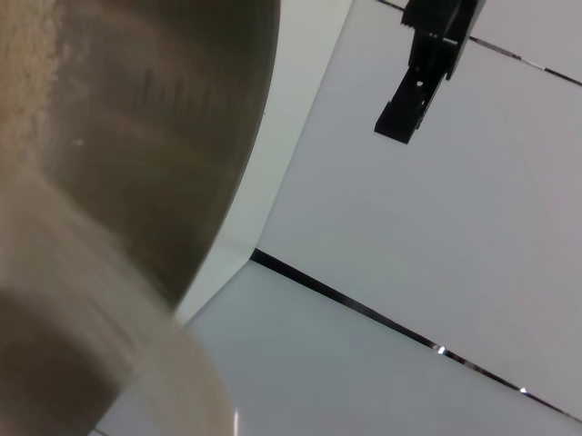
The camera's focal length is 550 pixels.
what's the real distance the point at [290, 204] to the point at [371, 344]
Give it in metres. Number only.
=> 0.24
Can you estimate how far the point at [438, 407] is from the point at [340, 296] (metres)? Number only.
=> 0.22
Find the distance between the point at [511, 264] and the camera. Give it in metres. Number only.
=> 0.75
